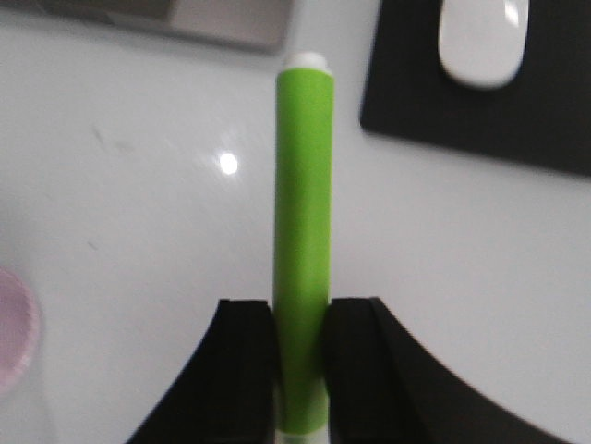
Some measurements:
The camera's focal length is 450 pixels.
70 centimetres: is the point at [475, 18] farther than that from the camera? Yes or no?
No

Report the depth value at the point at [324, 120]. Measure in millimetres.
It's about 105 millimetres away.

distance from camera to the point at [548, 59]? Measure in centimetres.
Depth: 34.1 centimetres.

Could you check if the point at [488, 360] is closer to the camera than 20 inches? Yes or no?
Yes

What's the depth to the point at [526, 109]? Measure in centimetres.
Around 32.5 centimetres.

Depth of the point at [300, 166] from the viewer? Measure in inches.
Close to 4.1 inches.

